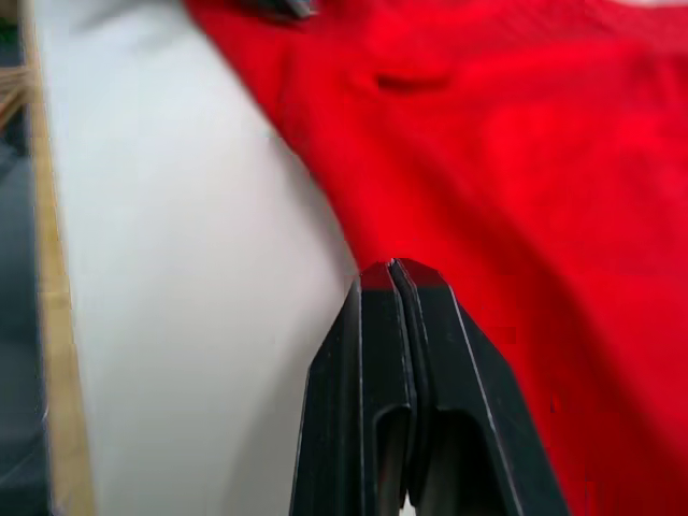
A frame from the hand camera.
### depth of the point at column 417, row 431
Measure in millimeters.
58 millimetres

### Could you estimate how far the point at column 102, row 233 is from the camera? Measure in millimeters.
132 millimetres

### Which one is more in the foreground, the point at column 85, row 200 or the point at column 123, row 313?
the point at column 123, row 313

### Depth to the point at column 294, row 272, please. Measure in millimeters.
127 millimetres

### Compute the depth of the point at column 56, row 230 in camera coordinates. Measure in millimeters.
129 millimetres

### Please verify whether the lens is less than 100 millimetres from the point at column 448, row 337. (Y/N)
Y

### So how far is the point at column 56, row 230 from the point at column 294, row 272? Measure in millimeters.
75 millimetres

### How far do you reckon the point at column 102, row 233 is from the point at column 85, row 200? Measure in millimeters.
19 millimetres

